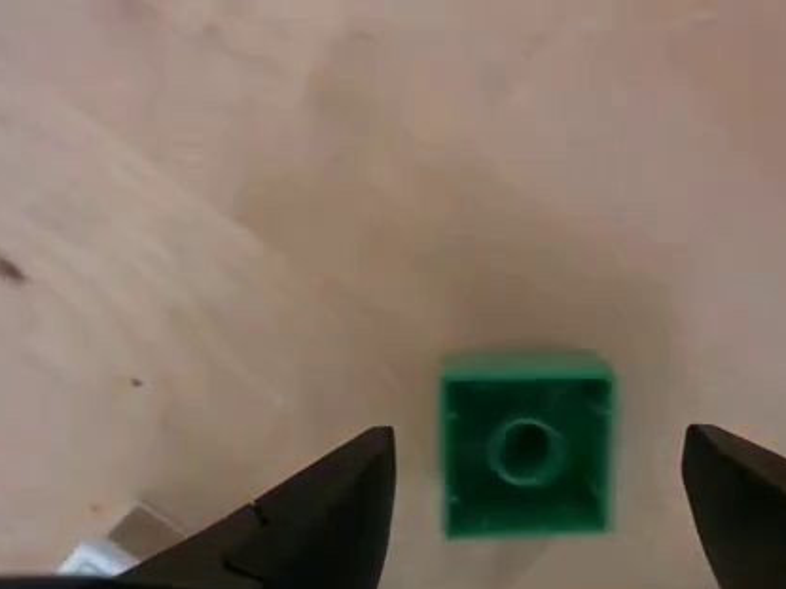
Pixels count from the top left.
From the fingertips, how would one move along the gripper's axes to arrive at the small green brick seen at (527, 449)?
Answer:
About 1 millimeter left, 8 millimeters down and 14 millimeters forward.
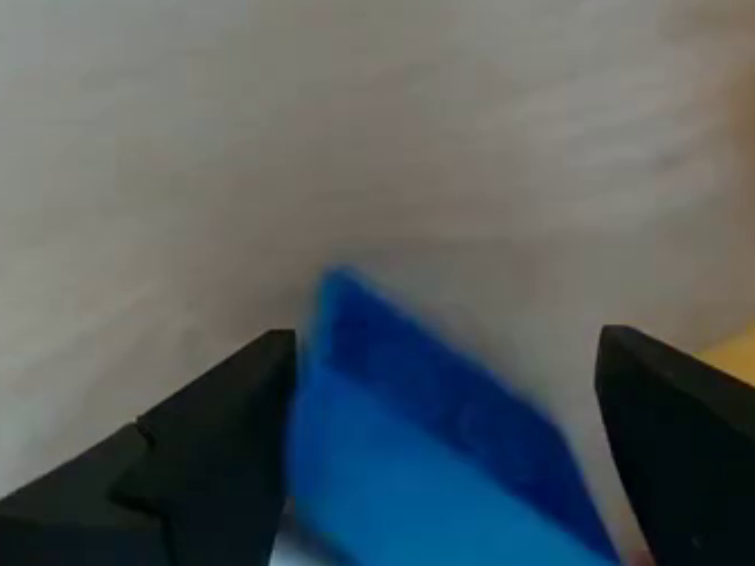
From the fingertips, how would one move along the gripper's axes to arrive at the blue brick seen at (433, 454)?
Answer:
About 2 millimeters left, 4 millimeters down and 19 millimeters back.
